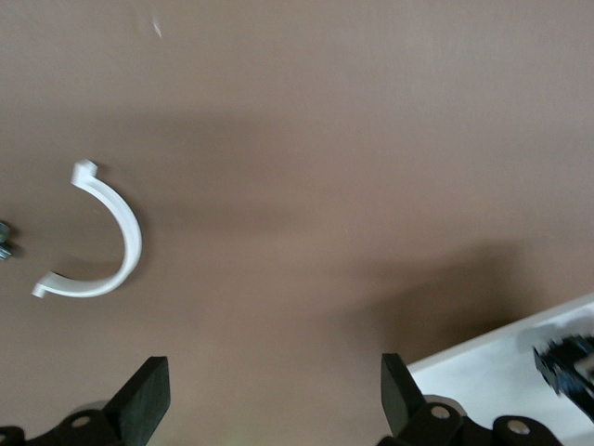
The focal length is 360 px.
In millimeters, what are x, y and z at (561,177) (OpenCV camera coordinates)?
(311, -58, 423)

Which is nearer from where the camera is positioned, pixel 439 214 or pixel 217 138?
pixel 217 138

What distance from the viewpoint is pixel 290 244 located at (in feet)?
1.489

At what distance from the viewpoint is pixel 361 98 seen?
1.275 ft

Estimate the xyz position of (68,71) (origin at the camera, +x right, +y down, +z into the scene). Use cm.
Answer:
(-24.4, -16.4, 37.5)

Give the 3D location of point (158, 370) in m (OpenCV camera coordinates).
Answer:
(-0.055, 0.055, 0.138)

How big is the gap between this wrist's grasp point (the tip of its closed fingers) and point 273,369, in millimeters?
396

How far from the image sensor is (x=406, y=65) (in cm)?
37.6

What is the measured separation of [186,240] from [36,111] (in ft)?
0.697

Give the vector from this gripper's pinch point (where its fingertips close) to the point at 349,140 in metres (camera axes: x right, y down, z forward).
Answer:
(0.066, -0.159, 0.241)

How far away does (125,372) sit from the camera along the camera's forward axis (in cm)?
53.1

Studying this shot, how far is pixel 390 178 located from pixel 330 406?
0.368m

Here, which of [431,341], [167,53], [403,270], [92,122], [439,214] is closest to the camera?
[167,53]

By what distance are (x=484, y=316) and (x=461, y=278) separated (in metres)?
0.075

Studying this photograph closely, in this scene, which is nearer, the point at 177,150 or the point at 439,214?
the point at 177,150

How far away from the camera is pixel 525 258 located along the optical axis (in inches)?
18.22

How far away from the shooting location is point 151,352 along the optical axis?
1.698 feet

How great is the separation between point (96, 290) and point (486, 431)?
1.572 ft

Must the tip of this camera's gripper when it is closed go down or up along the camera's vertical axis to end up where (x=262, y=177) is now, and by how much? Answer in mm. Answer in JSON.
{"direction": "up", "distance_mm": 120}

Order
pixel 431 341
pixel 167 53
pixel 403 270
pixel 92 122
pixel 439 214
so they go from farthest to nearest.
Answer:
pixel 431 341
pixel 403 270
pixel 439 214
pixel 92 122
pixel 167 53

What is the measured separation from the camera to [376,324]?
50.1cm

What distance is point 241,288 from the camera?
1.566 feet

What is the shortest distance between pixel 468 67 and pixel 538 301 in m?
0.328

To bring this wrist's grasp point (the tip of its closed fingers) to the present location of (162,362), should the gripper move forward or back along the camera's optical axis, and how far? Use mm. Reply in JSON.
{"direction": "back", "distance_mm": 18}

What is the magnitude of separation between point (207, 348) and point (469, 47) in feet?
1.628

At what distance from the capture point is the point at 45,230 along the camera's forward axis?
44.4 cm

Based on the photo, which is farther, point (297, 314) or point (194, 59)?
point (297, 314)
